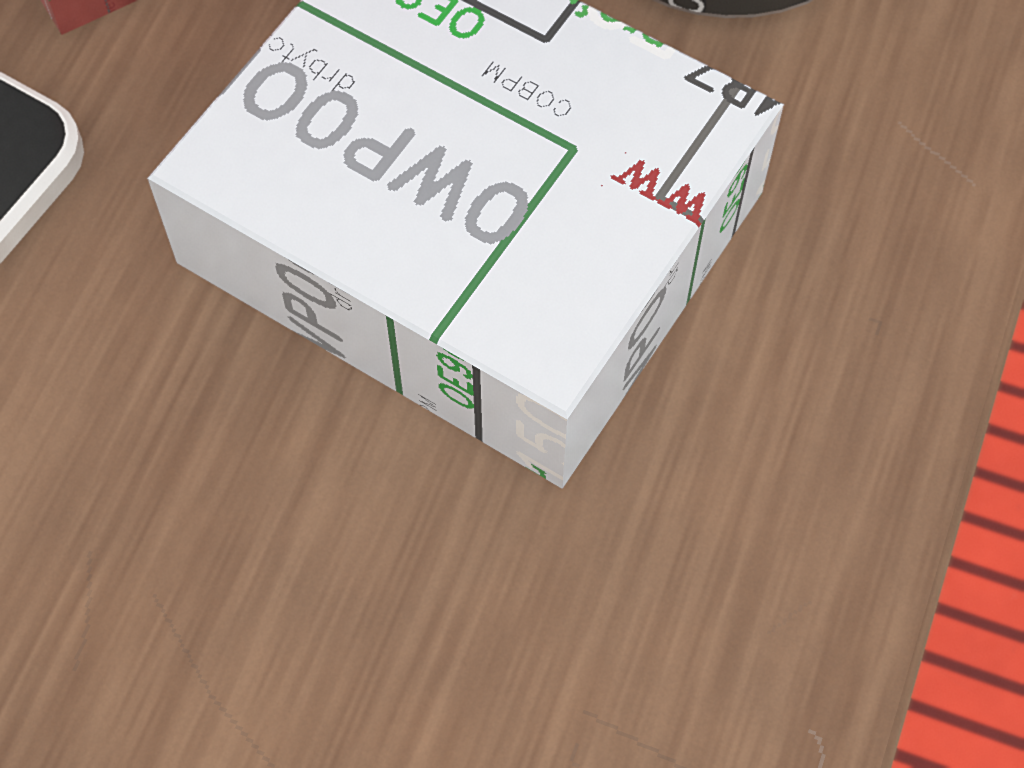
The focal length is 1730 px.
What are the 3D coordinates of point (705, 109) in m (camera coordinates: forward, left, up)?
(0.309, -0.035, 0.049)

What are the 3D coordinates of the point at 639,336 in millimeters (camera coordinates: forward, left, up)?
(301, -22, 8)

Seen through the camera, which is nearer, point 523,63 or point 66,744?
point 66,744

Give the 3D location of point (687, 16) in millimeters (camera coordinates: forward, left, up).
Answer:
(357, -36, 76)

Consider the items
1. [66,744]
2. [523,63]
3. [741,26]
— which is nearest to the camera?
[66,744]

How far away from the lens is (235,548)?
0.305 m

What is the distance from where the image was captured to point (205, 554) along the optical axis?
0.305 meters

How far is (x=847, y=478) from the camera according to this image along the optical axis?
311 mm

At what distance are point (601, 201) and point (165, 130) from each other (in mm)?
97

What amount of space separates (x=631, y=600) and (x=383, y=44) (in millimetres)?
110

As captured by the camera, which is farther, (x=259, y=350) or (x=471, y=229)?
(x=259, y=350)

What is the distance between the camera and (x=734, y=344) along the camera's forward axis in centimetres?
32.3

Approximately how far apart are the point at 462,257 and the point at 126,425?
0.072 metres

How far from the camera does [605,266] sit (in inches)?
11.60

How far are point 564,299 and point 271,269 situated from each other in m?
0.053

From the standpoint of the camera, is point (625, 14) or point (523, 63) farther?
point (625, 14)

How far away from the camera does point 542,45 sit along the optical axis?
31.5 cm

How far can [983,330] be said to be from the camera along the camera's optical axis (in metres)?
0.325

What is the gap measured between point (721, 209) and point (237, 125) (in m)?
0.088

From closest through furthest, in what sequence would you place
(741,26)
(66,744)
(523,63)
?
1. (66,744)
2. (523,63)
3. (741,26)

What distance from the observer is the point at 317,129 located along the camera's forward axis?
307mm

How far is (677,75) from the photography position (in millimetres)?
312

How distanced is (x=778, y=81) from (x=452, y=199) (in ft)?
0.282
